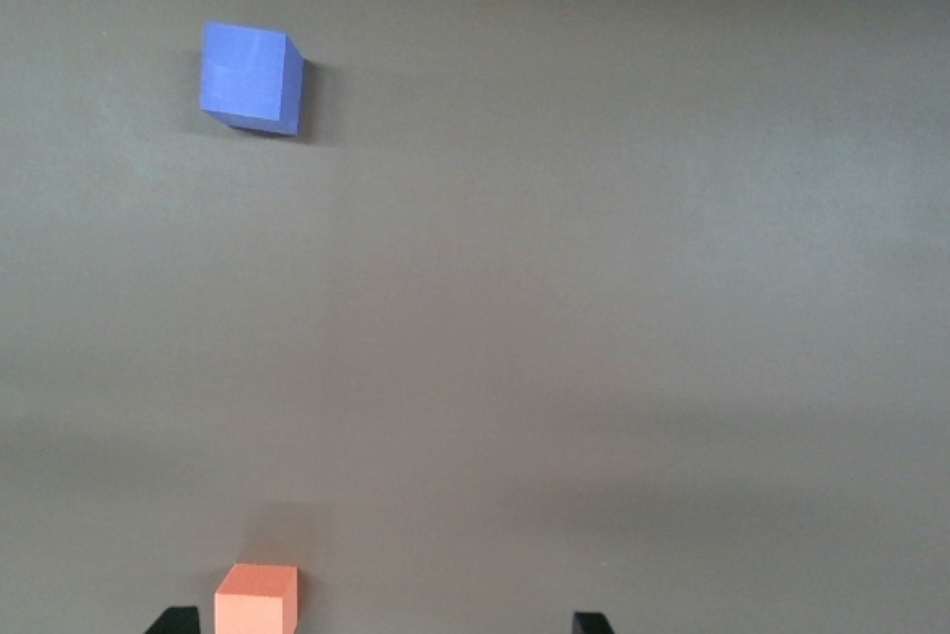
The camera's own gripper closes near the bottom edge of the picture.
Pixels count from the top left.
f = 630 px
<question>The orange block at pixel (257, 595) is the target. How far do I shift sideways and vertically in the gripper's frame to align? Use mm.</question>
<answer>It's 140 mm to the left and 161 mm down in the gripper's frame.</answer>
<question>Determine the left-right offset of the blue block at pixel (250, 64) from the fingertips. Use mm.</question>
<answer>Maybe 119 mm to the left.</answer>
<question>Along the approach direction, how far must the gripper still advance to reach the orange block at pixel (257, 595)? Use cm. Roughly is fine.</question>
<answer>37 cm more.</answer>
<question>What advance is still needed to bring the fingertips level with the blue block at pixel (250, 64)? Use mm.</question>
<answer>Still 327 mm.</answer>
